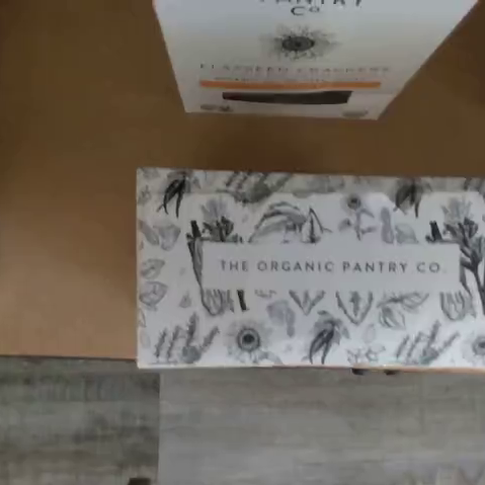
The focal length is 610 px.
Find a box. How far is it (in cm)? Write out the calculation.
Pixel: (294, 58)
Edge pixels: (171, 59), (426, 59)
Apparent size = 426 - 171 = 255 px
Actual size ≈ 11.7 cm
Depth = focal length × actual size / apparent size = 610 × 11.7 / 255 = 28.0 cm
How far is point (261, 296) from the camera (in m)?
0.188
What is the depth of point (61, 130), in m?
0.385
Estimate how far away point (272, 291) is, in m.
0.188
